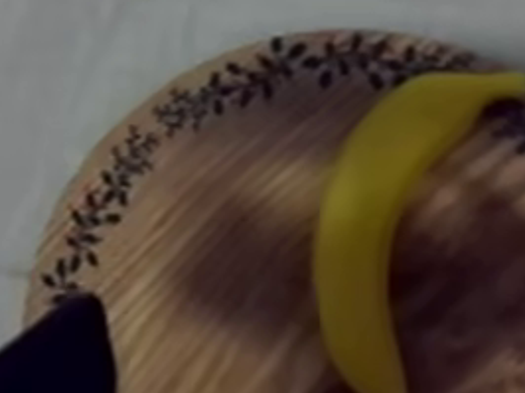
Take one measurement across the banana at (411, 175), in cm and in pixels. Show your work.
Physical size ≈ 12.8 cm
Opposite edges: (337, 366), (452, 71)
Apparent size = sqrt((452 - 337)^2 + (366 - 71)^2) = 317 px
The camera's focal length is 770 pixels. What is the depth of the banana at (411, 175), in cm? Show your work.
Distance from the camera = focal length * physical size / apparent size = 770 * 12.8 / 317 = 31.1 cm
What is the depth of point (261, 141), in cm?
33.9
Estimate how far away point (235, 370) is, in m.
0.33
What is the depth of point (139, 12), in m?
0.36
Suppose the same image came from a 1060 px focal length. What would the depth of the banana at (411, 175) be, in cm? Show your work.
Distance from the camera = focal length * physical size / apparent size = 1060 * 12.8 / 317 = 42.8 cm
